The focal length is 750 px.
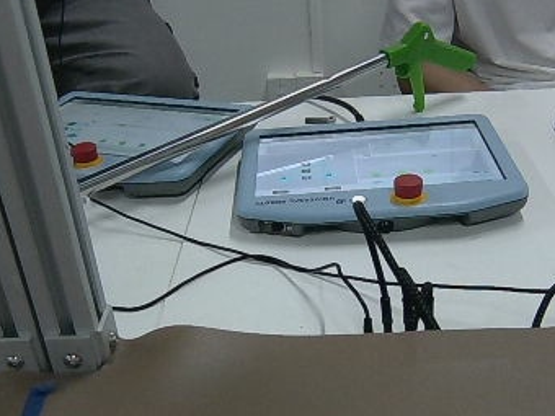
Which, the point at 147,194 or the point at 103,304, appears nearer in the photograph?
the point at 103,304

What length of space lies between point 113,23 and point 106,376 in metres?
0.921

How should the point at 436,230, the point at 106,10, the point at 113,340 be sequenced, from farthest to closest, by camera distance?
the point at 106,10 > the point at 436,230 > the point at 113,340

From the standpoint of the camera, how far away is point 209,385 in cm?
41.6

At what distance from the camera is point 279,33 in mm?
2326

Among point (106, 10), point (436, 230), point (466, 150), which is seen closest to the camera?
point (436, 230)

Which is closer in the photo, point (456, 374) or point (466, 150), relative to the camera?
point (456, 374)

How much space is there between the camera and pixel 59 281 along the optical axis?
41.1cm

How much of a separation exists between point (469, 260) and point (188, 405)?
0.382 m

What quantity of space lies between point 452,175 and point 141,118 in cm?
42.2

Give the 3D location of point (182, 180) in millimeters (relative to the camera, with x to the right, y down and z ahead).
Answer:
(-105, -30, 851)

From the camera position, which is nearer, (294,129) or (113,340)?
(113,340)

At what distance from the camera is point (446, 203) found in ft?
2.435

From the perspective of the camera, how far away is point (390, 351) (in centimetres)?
43.2

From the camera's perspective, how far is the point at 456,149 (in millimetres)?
853

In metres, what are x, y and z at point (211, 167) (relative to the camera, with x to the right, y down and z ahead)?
(-0.078, -0.048, 0.913)

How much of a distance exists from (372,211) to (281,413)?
1.231 feet

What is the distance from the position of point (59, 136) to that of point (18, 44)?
2.12 inches

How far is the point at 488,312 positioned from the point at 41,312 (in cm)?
37.7

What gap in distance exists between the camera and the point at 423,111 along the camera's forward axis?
103.8 centimetres

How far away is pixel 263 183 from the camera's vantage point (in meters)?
0.818

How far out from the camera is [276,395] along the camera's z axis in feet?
1.330

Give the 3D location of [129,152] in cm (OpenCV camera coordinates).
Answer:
(-17.3, -6.4, 90.9)
